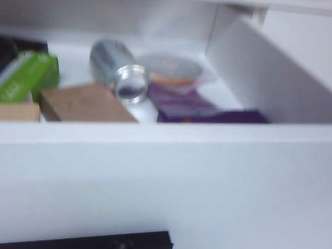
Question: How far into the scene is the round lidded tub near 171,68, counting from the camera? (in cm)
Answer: 54.0 cm from the camera.

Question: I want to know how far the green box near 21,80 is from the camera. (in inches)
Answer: 14.5 in from the camera.

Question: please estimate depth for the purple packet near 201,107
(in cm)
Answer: 44.2 cm from the camera.

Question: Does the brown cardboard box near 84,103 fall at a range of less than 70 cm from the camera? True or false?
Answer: True

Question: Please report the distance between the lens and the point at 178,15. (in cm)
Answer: 59.2 cm.

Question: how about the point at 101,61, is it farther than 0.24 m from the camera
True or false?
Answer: True

